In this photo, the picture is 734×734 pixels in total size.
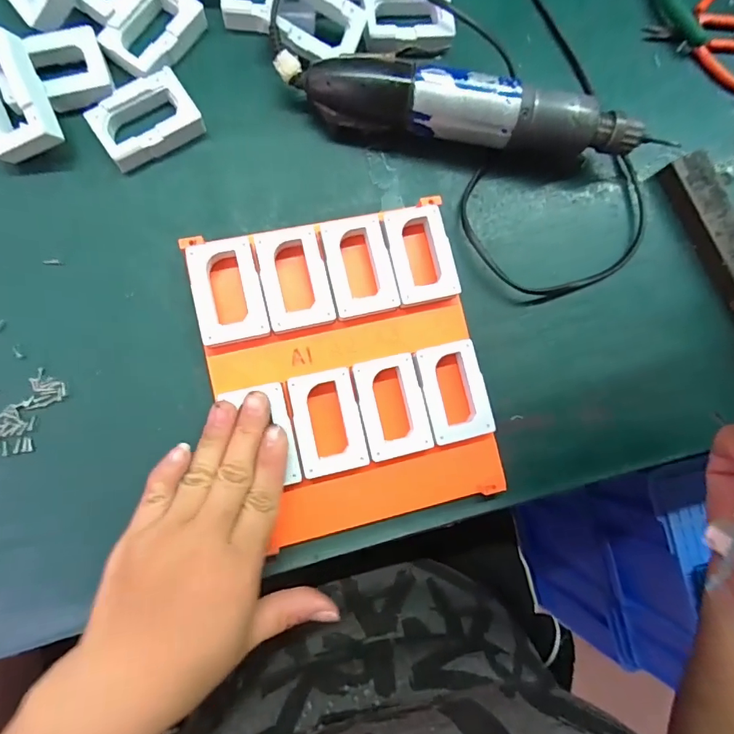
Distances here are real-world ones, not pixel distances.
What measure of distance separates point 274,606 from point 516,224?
0.285m

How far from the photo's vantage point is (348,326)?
28.9 centimetres

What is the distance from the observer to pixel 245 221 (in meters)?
0.295

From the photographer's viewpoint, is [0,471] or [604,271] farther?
[604,271]

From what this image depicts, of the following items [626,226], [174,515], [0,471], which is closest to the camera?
[174,515]

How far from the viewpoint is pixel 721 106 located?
0.354 metres

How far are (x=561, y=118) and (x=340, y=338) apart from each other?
0.194 metres

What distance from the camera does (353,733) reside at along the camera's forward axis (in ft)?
0.611

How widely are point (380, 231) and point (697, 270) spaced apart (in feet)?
0.772

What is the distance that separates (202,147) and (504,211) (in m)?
0.207

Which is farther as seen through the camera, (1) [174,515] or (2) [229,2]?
(2) [229,2]

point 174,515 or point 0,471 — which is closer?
point 174,515

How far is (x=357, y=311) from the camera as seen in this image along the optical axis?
28.0 cm

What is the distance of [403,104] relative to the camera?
28.1cm

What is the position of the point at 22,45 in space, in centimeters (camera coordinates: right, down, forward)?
(-19.7, -18.4, 26.2)

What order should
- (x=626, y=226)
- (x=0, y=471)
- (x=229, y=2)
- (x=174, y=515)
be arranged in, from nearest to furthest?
(x=174, y=515)
(x=0, y=471)
(x=229, y=2)
(x=626, y=226)

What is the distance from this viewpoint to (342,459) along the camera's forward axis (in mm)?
271

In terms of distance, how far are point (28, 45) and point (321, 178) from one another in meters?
0.179

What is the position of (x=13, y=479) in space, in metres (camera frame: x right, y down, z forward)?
(-0.202, 0.065, 0.262)

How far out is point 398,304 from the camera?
11.17 inches

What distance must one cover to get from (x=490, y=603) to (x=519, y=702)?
16.9cm

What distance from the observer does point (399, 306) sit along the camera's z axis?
285 mm

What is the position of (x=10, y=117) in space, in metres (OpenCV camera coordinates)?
(-0.213, -0.149, 0.274)
